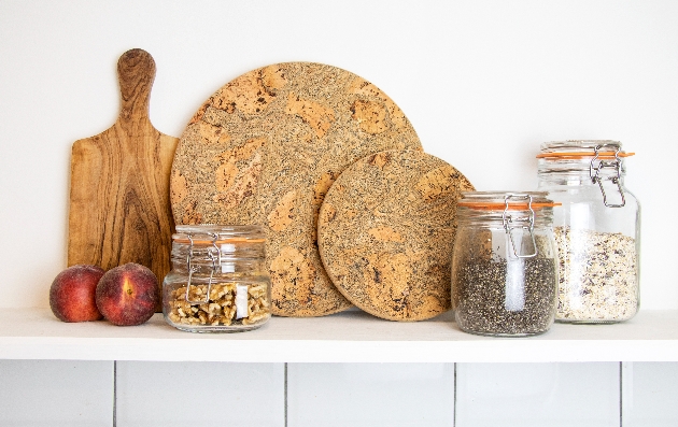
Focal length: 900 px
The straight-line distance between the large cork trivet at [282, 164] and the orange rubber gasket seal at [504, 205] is 27.5 centimetres.
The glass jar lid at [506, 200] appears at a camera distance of 93.5 centimetres.
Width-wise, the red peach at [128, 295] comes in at 6.9 centimetres.
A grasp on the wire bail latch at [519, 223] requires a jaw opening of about 3.2 centimetres.
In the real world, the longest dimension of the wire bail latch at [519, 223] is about 6.7 centimetres.
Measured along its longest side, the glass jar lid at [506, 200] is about 10.6 centimetres.
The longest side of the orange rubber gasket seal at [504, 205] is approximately 10.9 centimetres.
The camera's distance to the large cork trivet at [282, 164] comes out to 106.2 centimetres.
